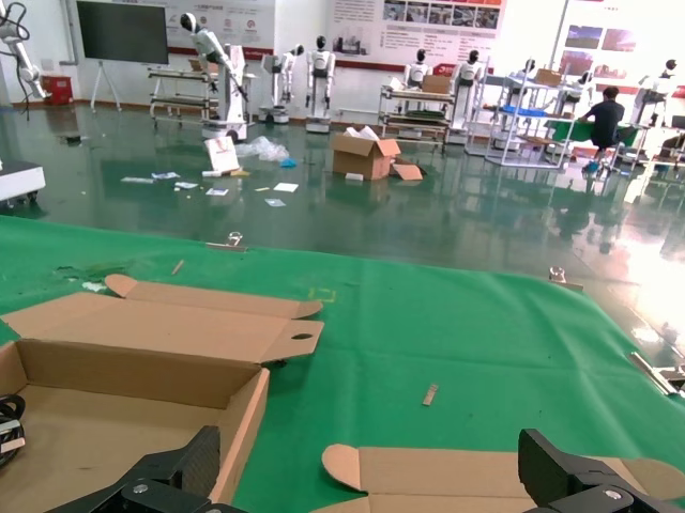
What is the depth value of the point at (263, 188), in feet? No need to be exact. Reply in plain English.
Answer: Close to 12 feet.
What is the depth value of the plain lid near (482, 470), in feet? No need to be exact. Reply in plain English.
Answer: Close to 1 foot.
What is the depth value of the point at (172, 99), in feet? No need to be exact. Reply in plain English.
Answer: Close to 19 feet.
What is the depth value of the point at (374, 108), in feet? No need to be exact. Reply in plain English.
Answer: Close to 20 feet.
What is the depth value of the point at (450, 181), in feet? No need to be exact. Reply in plain English.
Answer: Close to 15 feet.
